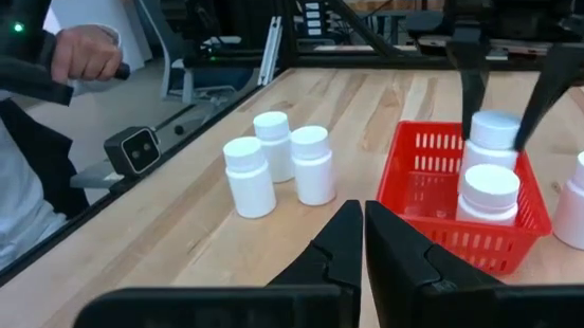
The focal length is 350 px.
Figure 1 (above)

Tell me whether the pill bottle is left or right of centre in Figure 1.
Right
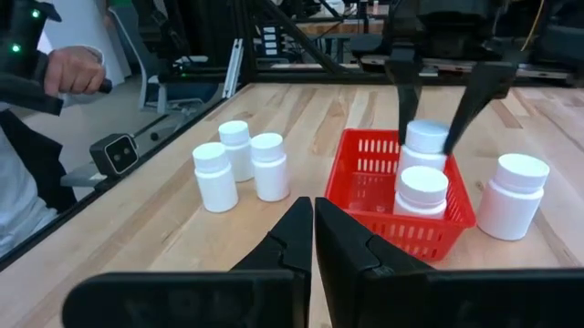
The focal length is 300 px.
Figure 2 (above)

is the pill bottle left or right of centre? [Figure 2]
Right
